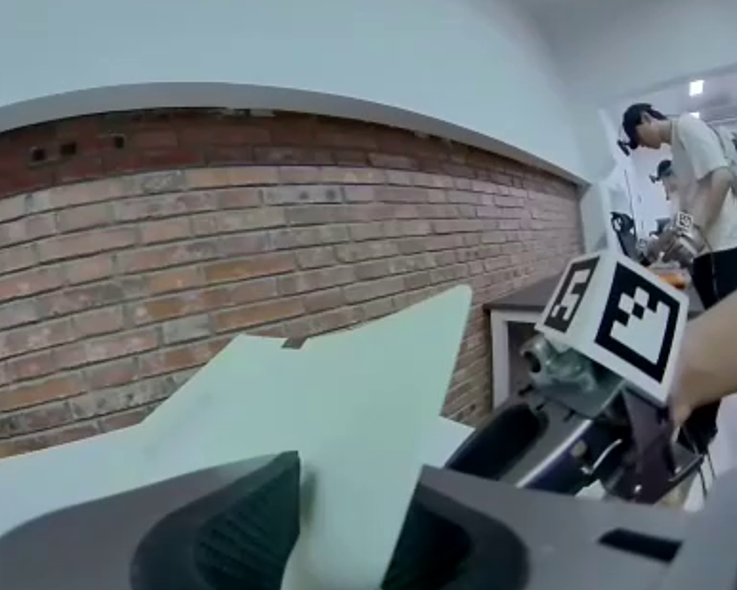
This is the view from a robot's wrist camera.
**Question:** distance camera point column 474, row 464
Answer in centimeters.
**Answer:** 21 cm or so.

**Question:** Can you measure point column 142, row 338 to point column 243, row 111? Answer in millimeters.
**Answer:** Around 644 mm, point to point.

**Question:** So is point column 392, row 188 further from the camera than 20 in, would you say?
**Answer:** yes

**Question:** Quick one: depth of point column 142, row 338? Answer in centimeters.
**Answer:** About 52 cm from the camera.

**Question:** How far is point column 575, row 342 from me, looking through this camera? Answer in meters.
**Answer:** It's 0.14 m away.

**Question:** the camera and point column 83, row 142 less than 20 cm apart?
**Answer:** no

